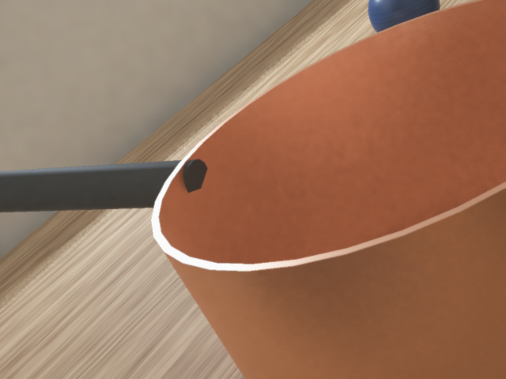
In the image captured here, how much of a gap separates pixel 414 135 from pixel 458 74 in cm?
4.0

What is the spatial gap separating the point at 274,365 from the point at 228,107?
1.842ft

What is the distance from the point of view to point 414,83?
16.32 inches

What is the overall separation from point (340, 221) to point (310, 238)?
2.0 cm

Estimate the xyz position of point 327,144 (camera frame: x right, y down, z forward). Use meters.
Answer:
(0.038, -0.023, 0.425)

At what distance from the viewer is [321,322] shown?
0.839 feet

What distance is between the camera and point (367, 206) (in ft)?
1.443

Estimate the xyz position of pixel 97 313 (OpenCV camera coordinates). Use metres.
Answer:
(-0.105, 0.084, 0.556)

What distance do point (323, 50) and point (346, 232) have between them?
0.441m

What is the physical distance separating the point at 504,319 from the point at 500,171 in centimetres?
19.2

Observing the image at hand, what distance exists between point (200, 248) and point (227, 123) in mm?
68

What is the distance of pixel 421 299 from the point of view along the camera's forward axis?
0.795 feet

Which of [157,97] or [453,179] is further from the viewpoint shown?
[157,97]

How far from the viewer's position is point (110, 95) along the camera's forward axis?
0.861 metres

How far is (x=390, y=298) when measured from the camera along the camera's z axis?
0.799 ft

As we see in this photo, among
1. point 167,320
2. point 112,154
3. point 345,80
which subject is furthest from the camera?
point 112,154

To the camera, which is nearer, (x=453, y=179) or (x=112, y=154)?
(x=453, y=179)

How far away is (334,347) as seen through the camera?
0.260 m

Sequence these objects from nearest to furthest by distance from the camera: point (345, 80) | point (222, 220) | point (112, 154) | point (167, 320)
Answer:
1. point (222, 220)
2. point (345, 80)
3. point (167, 320)
4. point (112, 154)

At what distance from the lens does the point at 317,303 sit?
25.2 centimetres

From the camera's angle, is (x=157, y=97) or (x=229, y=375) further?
(x=157, y=97)

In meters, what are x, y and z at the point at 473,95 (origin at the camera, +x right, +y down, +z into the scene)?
(0.109, -0.047, 0.407)

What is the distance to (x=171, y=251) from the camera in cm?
29.5
